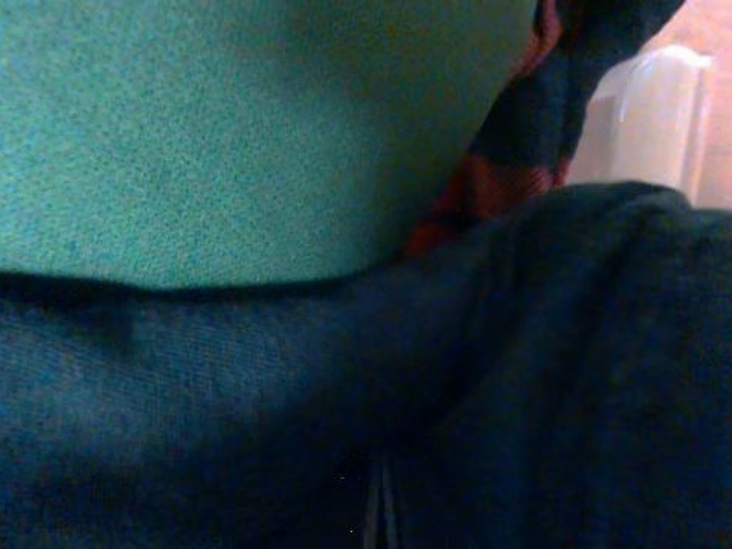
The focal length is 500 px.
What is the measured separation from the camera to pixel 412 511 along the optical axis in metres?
0.060

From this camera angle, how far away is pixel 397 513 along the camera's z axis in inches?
2.36

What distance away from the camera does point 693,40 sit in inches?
8.06

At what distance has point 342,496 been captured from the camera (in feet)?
0.209

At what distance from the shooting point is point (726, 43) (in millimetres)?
207

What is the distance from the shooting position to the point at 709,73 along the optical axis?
0.675 ft

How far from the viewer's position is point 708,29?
206 millimetres

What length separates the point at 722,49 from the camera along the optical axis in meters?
0.207
